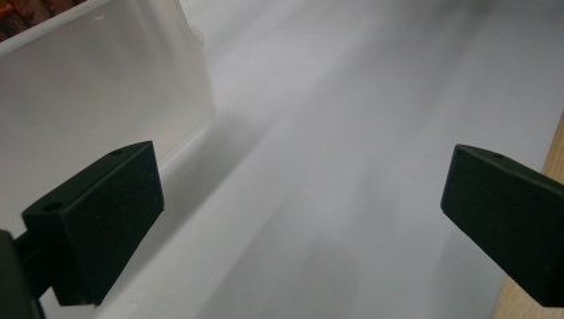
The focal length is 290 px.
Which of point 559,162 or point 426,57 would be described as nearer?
point 559,162

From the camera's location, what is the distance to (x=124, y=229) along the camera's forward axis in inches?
2.86

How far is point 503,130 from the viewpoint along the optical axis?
16.4cm

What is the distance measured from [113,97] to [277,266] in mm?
104

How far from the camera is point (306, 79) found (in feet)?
0.675

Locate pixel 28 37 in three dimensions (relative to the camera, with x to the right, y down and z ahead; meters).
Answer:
(-0.077, -0.037, 0.088)

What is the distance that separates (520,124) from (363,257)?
12.5 centimetres

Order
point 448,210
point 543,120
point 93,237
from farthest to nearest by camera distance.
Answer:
1. point 543,120
2. point 448,210
3. point 93,237

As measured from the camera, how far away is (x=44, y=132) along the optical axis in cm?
10.6

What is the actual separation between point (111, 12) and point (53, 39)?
2.1cm

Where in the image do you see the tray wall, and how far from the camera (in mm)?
(100, 93), 117 mm

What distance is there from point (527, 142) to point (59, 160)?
23.0 centimetres

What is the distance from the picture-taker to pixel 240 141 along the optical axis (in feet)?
0.583

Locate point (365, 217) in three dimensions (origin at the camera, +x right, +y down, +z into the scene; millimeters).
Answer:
(41, 28, 142)

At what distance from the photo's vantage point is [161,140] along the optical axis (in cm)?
16.0

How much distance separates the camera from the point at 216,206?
0.154 metres

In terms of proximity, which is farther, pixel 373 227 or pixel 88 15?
pixel 373 227

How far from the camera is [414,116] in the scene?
6.97 inches
